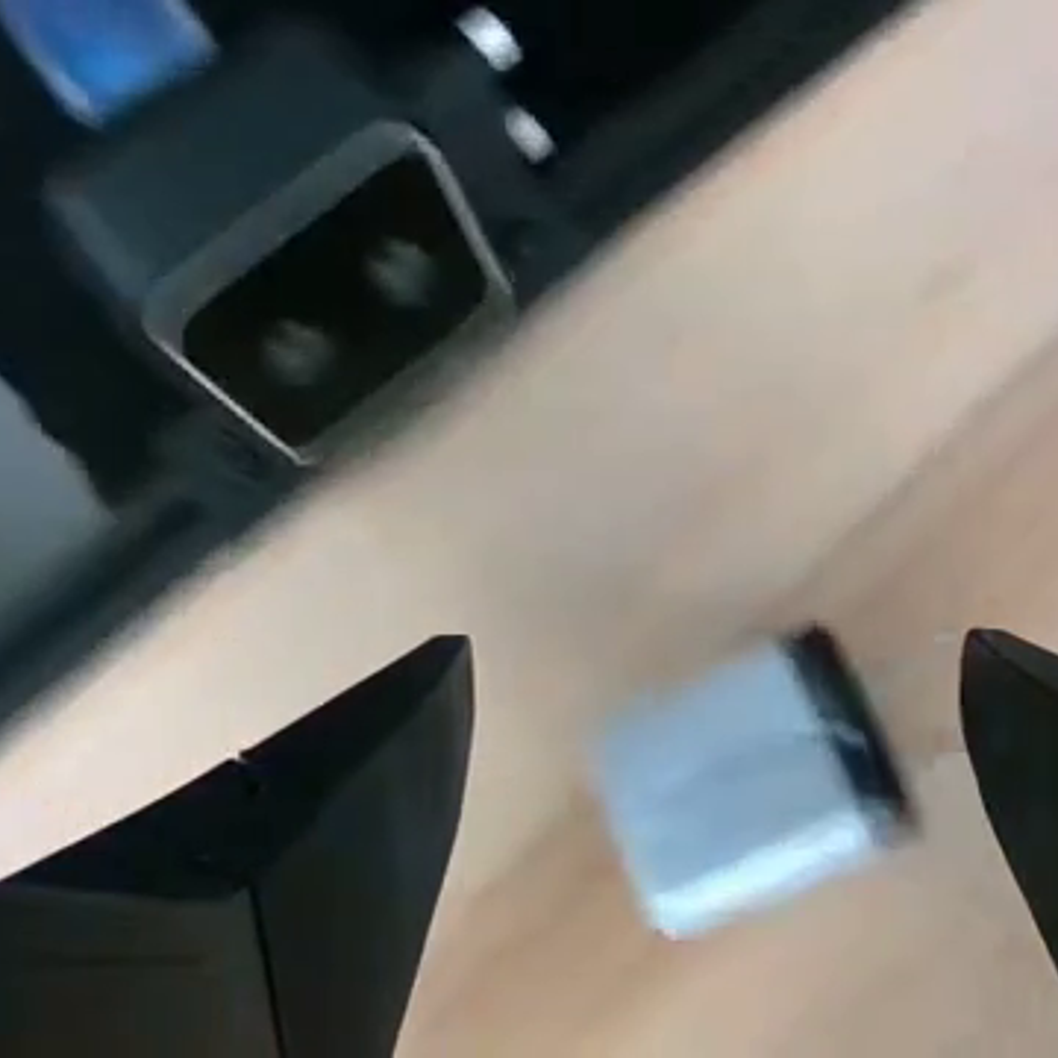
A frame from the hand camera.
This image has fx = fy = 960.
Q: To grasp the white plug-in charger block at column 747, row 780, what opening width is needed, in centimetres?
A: roughly 4 cm
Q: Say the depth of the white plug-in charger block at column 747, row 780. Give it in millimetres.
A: roughly 115 mm
